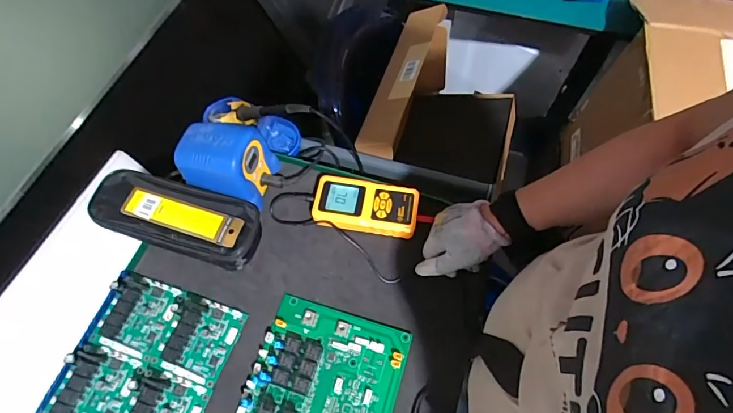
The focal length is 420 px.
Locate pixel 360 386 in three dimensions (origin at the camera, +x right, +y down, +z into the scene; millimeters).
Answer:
(-7, 210, 489)

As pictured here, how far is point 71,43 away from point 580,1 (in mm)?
1814

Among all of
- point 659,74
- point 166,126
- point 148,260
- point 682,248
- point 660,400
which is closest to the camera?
point 660,400

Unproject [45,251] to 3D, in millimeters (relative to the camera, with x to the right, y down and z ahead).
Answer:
(-588, 82, 764)

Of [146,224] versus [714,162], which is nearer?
[714,162]

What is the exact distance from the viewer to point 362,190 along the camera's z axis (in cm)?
58.9

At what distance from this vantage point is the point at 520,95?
3.799ft

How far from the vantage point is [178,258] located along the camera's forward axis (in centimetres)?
58.3

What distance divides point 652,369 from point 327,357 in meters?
0.374

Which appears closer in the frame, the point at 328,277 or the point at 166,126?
the point at 328,277

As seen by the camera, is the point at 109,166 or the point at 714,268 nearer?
the point at 714,268

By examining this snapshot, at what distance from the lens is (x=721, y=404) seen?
170 millimetres

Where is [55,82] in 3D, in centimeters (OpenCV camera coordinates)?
(-130.2, -51.8, 174.8)

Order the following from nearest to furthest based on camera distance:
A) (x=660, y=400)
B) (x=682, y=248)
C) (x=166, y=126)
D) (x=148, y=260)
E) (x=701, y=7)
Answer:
(x=660, y=400) < (x=682, y=248) < (x=148, y=260) < (x=701, y=7) < (x=166, y=126)

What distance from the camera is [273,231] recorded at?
1.969ft

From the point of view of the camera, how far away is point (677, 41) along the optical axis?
72.4 centimetres

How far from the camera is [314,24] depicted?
40.59 inches

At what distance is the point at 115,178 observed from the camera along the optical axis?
582 millimetres

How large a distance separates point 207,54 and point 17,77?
3.738 feet

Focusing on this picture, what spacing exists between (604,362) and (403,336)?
30.9cm

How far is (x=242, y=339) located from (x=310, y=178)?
0.240m

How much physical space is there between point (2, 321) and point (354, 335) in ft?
2.192

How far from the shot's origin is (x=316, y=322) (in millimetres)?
527
